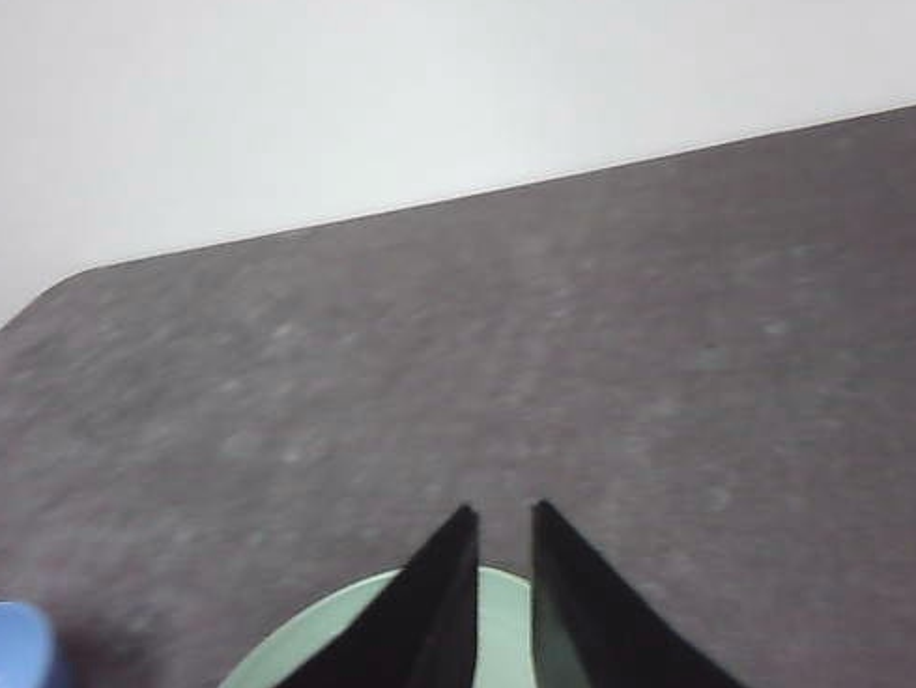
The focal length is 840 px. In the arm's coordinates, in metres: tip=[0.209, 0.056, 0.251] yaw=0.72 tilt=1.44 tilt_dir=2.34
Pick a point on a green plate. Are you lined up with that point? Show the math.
Green plate: pixel (496, 670)
Where the gripper would land if it went straight down: below the image
Error right in the image: about -0.086 m
Error up in the image: about 0.163 m
Image right, in the arm's axes = (cos(yaw), sin(yaw)) = (cos(0.72), sin(0.72)) = (0.752, 0.659)
Image up, in the arm's axes = (-sin(yaw), cos(yaw)) = (-0.659, 0.752)
Move = error right * image right + error up * image up = -0.086 * (0.752, 0.659) + 0.163 * (-0.659, 0.752) = (-0.172, 0.066) m
Target = tip + move = (0.209, 0.056) + (-0.172, 0.066) = (0.037, 0.122) m
Distance to move = sqrt((-0.172)^2 + 0.066^2) = 0.184 m
Lined up (within 0.02 m)? 0.184 >= 0.02, so no
